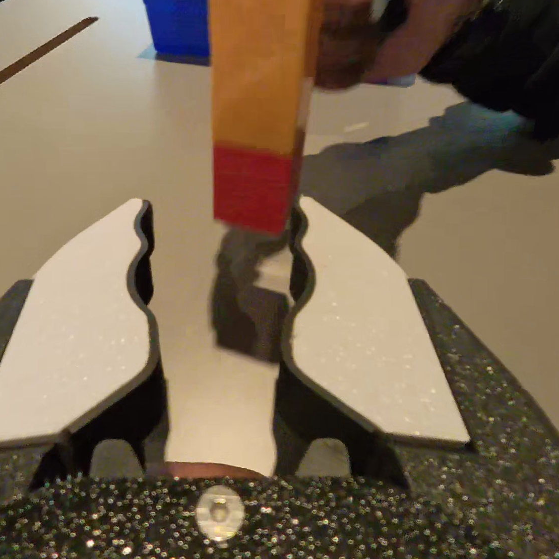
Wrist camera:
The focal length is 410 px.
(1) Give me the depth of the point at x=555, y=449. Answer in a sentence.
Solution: I'd estimate 7.1 centimetres.
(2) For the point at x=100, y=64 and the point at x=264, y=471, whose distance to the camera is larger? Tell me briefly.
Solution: the point at x=100, y=64
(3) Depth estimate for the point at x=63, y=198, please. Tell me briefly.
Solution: 26.2 centimetres or so.
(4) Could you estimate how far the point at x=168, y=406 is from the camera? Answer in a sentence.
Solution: The point at x=168, y=406 sits about 18.5 centimetres away.
